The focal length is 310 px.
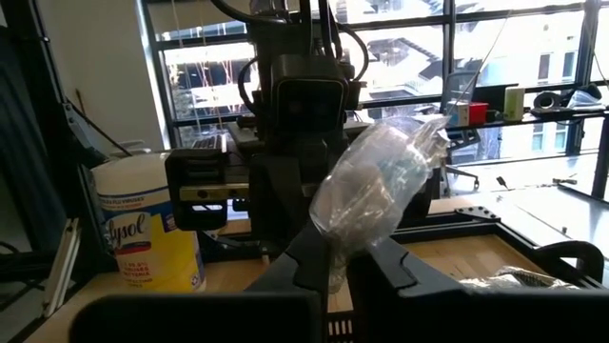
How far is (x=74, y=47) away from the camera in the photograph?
118.01 inches

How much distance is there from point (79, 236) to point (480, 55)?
12.370ft

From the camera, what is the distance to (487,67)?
3285 mm

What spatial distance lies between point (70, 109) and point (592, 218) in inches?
120.79

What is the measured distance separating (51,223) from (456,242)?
9.127 ft

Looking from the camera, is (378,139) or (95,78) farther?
(95,78)

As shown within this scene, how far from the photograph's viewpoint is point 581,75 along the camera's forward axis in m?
3.327

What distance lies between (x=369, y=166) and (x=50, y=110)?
57.7 cm

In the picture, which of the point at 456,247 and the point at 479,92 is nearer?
the point at 456,247

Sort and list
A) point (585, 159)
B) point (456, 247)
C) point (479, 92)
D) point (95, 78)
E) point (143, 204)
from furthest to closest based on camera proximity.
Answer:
point (585, 159) → point (95, 78) → point (479, 92) → point (456, 247) → point (143, 204)

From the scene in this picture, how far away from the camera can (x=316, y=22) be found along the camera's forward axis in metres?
0.235

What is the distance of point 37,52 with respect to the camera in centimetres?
44.8

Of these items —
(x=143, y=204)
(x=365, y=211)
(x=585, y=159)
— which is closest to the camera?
(x=365, y=211)

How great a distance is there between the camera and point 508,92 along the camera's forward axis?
202.6 centimetres

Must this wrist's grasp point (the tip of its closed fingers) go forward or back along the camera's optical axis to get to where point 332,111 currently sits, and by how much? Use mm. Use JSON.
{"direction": "forward", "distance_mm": 105}

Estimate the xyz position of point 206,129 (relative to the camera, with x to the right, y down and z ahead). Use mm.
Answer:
(-1176, -468, 3444)

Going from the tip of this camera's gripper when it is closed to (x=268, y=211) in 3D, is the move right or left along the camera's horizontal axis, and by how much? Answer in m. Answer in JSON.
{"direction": "left", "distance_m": 0.037}

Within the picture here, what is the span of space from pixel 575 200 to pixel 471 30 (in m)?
1.927

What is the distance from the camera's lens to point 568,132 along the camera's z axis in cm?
339.7

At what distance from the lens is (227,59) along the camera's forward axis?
328.5 cm

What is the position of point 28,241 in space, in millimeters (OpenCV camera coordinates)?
(-2051, 512, 2200)

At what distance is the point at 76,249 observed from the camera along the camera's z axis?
50.8cm

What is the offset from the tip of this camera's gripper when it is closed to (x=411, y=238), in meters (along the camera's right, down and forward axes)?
(0.172, 0.105, 0.448)

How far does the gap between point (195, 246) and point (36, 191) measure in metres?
2.491

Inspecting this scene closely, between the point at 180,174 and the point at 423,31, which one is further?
the point at 423,31

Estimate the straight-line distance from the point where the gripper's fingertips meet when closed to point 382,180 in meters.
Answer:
0.032

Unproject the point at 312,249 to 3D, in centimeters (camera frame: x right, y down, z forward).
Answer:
(0.0, 1.9, 7.5)
